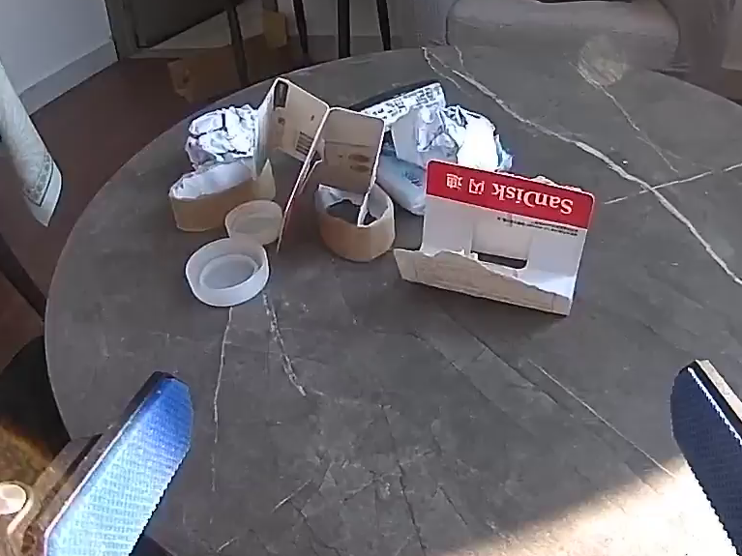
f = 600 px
What distance is the red-and-white torn SanDisk card package from the camera at, in inches?
10.6 inches.
In this image, is the red-and-white torn SanDisk card package narrower than 1 inch?
No.
Please report the distance between the lens and the white round plastic lid seen at (228,273). In inches, please.
10.8 inches.
what is distance between the white round plastic lid seen at (228,273) and the red-and-white torn SanDisk card package seen at (503,238)
In inches, please.
5.2 inches.
